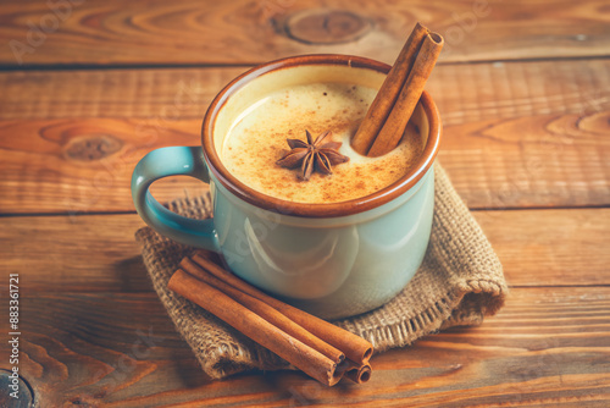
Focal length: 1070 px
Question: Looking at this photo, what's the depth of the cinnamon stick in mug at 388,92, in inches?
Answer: Around 16.1 in.

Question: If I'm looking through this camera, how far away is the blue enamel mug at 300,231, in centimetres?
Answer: I'd say 38.0 cm.

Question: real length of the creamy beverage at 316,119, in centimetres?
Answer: My estimate is 7.8 cm.

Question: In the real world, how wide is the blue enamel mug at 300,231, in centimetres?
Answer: About 9.2 cm, judging by the image.

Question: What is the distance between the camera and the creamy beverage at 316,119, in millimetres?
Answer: 433 mm or so.

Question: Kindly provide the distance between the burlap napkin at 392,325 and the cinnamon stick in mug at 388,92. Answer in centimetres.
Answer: About 9.0 cm, straight-line.

